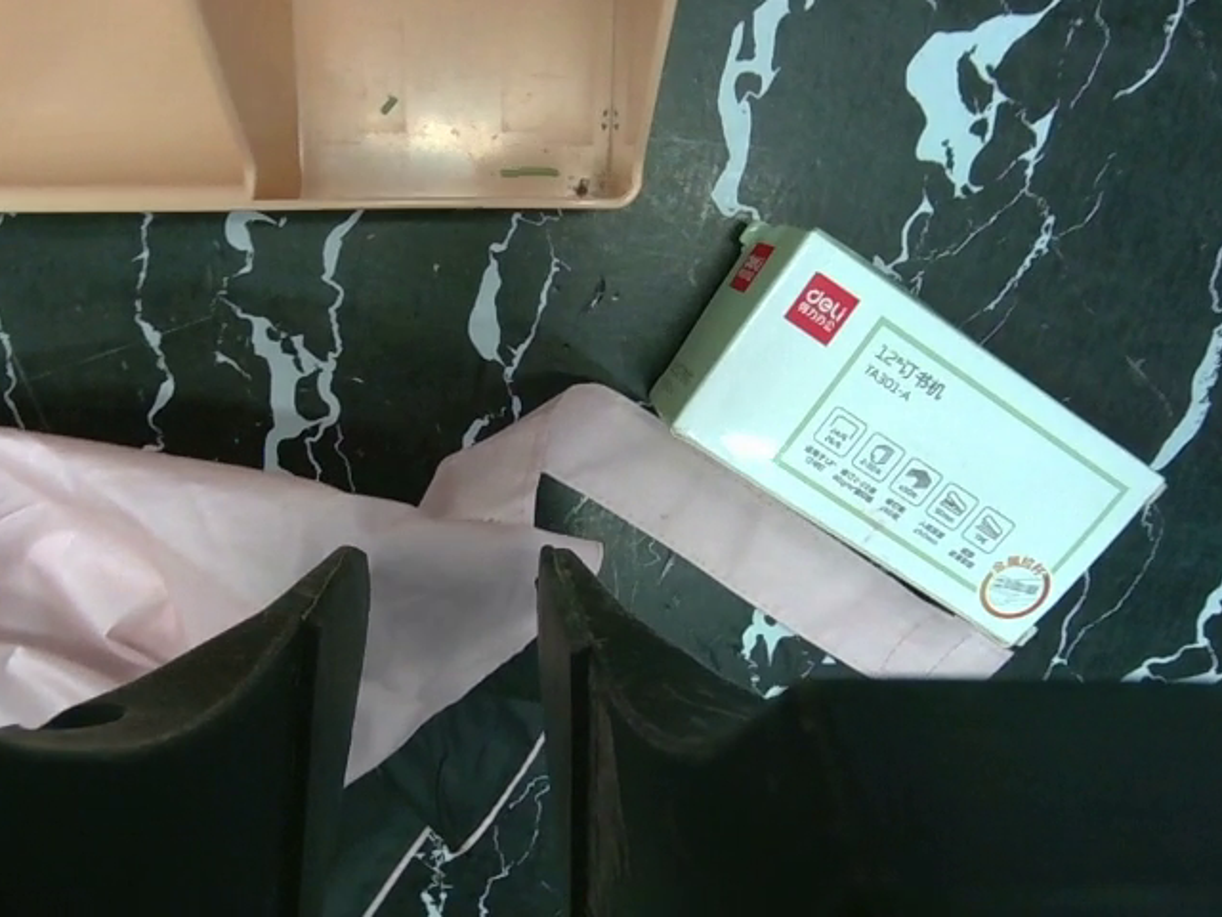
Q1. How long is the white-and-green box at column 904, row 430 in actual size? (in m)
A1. I make the white-and-green box at column 904, row 430 about 0.117 metres.

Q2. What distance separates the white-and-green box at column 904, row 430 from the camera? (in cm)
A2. Estimated at 19.7 centimetres.

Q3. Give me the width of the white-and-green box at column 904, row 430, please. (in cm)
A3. Somewhere near 5.5 centimetres.

